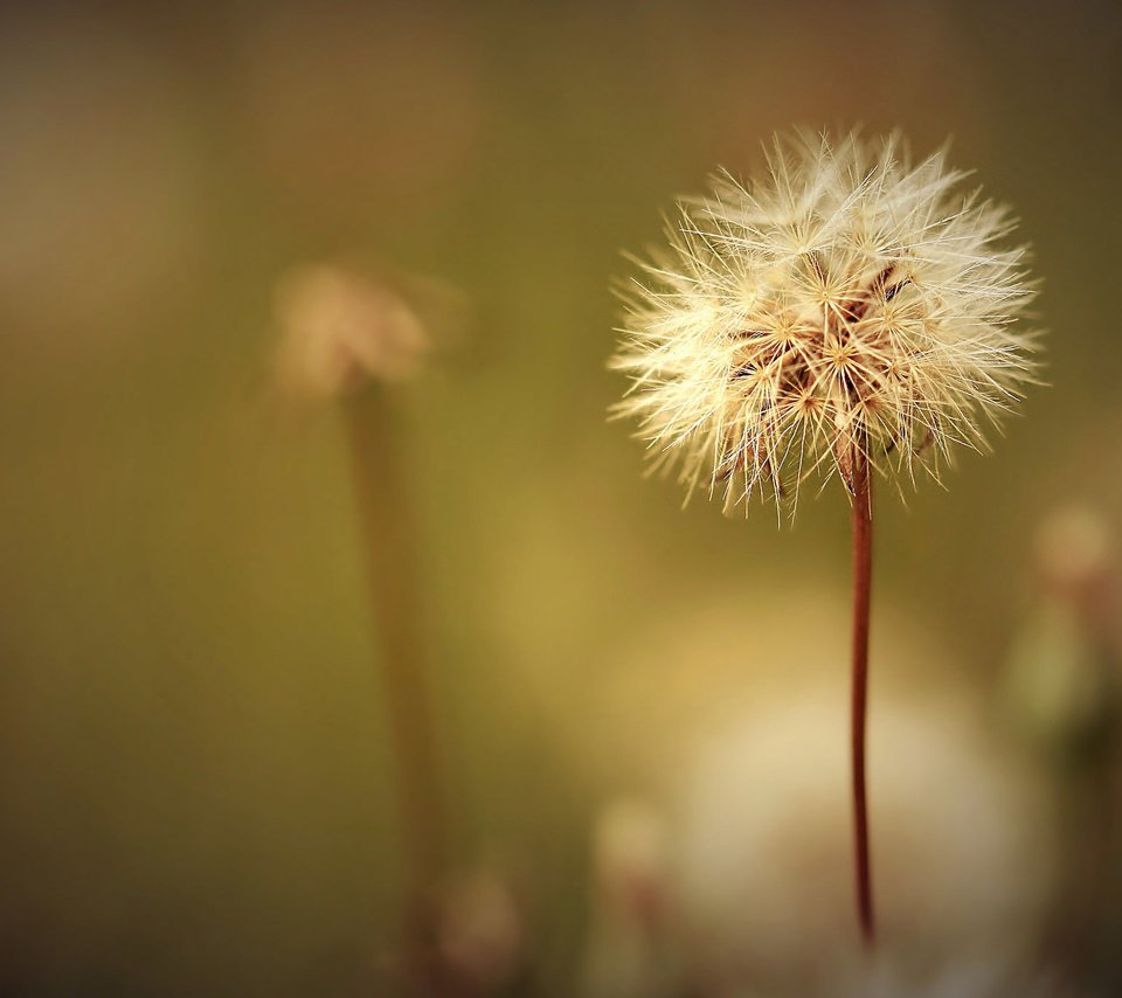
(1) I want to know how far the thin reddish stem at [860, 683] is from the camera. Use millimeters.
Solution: roughly 93 millimetres
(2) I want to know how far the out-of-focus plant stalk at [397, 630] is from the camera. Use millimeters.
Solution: roughly 115 millimetres
